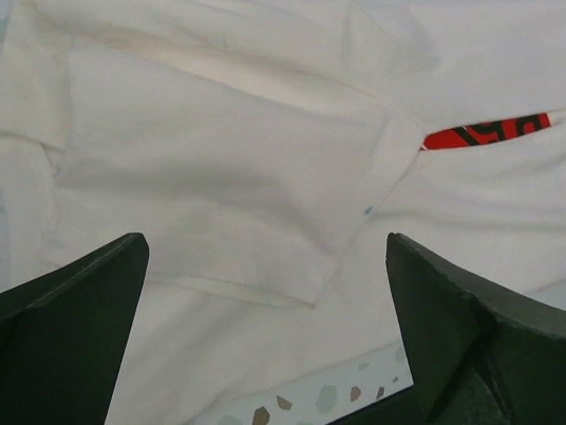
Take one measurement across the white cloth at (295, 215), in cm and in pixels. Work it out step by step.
Real size ≈ 27.0 cm
Edges: (284, 380), (311, 2)
Apparent size = sqrt((311 - 284)^2 + (380 - 2)^2) = 379 px
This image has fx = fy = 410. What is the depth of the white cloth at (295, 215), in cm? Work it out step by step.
Depth = focal length * real size / apparent size = 410 * 27.0 / 379 = 29.2 cm
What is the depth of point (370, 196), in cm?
30.5
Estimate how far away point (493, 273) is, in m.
0.336
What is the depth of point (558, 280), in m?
0.353
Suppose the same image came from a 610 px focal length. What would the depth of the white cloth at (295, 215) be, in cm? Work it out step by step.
Depth = focal length * real size / apparent size = 610 * 27.0 / 379 = 43.5 cm
